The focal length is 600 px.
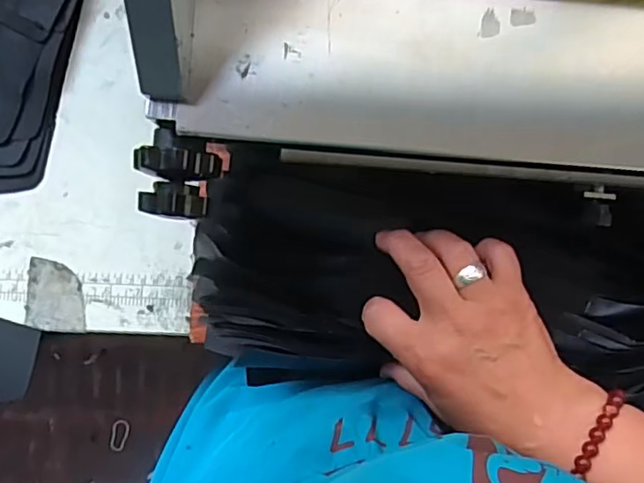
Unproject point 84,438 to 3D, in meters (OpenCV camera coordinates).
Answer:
(-0.470, 0.390, 1.206)

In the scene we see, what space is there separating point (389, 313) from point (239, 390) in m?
0.18

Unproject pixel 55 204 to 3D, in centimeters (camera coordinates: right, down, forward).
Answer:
(-21.9, -3.1, 50.2)

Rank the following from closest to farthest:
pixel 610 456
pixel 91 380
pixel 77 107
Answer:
1. pixel 610 456
2. pixel 77 107
3. pixel 91 380

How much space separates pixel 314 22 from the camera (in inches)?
12.00

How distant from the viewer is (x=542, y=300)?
384mm

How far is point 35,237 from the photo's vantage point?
502mm

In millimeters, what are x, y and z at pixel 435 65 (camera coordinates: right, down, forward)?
(58, -90, 305)

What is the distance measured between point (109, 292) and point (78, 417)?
2.709 feet

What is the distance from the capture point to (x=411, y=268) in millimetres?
340

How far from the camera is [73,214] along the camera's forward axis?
19.78 inches

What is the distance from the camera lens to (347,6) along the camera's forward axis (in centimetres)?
30.4

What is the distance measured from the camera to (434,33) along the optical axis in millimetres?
303

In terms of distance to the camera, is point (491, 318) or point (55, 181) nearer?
point (491, 318)

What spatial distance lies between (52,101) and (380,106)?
1.031ft

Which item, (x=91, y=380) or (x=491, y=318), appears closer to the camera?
(x=491, y=318)

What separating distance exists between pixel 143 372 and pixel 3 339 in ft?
2.44

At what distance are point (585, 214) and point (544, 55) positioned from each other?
0.388ft

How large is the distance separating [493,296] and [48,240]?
1.194 ft

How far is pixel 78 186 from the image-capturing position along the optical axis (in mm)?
501

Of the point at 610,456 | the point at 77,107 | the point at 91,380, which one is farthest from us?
the point at 91,380

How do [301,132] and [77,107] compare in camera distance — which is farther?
[77,107]

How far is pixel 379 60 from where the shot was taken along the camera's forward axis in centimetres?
30.5
